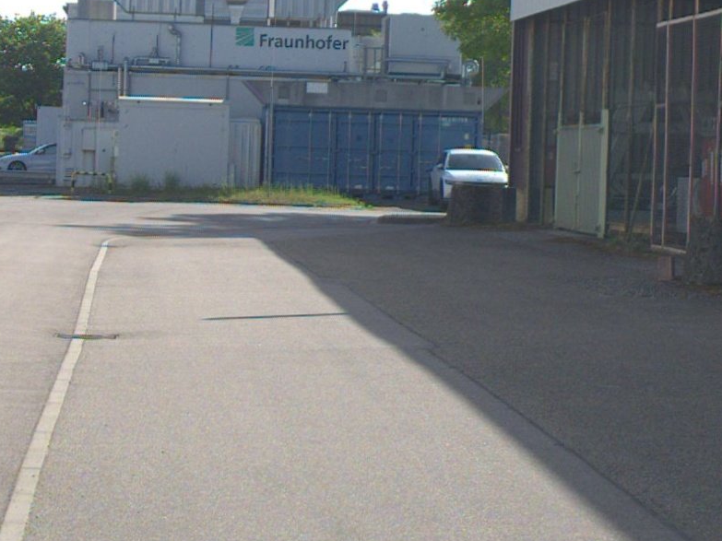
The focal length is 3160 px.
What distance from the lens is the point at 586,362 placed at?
70.7ft

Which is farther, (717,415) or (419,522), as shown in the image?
(717,415)

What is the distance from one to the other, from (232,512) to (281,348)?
10.7m

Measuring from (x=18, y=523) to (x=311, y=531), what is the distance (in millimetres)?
1158

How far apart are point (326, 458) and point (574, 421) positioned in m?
2.30

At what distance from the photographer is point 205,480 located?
14.1 m

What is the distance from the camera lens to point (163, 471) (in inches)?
570

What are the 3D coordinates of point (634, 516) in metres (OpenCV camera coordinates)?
(1.10, 0.99, 12.87)

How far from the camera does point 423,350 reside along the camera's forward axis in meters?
22.9

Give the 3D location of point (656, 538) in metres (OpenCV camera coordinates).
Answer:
(1.13, 1.02, 12.21)

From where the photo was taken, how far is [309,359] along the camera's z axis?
71.8 feet

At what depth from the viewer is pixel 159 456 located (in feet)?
50.1

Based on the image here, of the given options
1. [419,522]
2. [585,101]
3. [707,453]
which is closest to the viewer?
[419,522]

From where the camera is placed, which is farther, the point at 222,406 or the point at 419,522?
the point at 222,406

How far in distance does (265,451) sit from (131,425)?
1.68 meters

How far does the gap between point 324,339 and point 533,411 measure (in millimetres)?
7056

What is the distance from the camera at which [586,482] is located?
553 inches

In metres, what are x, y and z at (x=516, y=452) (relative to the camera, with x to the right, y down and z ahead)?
(0.75, 0.87, 15.38)

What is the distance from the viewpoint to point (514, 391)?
19.1 metres

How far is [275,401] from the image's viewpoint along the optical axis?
18433 mm

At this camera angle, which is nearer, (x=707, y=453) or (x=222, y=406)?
(x=707, y=453)

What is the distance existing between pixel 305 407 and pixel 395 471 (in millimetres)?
3558

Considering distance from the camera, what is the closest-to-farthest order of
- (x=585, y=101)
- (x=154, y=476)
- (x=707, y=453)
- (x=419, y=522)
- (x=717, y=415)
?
(x=419, y=522) → (x=154, y=476) → (x=707, y=453) → (x=717, y=415) → (x=585, y=101)
